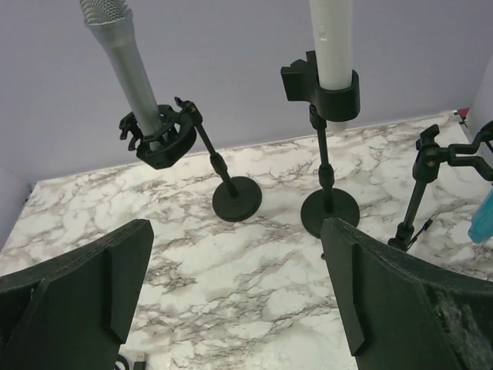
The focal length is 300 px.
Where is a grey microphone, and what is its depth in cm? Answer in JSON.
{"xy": [108, 17], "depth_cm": 29.8}
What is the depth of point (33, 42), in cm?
55.2
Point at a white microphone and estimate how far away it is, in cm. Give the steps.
Position in the image: (331, 15)
Endpoints: (315, 45), (351, 45)
Size in pixels = 351 - 315 = 36 px
Physical size ≈ 3.2 cm
Distance from the camera = focal length · physical size / size in pixels = 300 · 3.2 / 36 = 26.7 cm
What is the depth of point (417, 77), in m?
0.597
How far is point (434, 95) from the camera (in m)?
0.630
